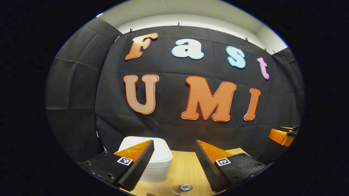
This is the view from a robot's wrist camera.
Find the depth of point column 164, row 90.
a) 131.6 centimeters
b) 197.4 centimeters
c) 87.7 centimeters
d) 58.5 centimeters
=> d) 58.5 centimeters
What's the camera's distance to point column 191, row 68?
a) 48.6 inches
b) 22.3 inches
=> b) 22.3 inches
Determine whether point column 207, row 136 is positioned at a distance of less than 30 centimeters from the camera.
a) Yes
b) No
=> b) No
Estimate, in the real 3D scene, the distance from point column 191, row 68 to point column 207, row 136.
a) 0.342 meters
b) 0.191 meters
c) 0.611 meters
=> c) 0.611 meters
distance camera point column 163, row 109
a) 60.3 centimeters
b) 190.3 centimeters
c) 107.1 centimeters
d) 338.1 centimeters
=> a) 60.3 centimeters
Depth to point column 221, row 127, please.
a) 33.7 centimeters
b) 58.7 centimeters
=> b) 58.7 centimeters
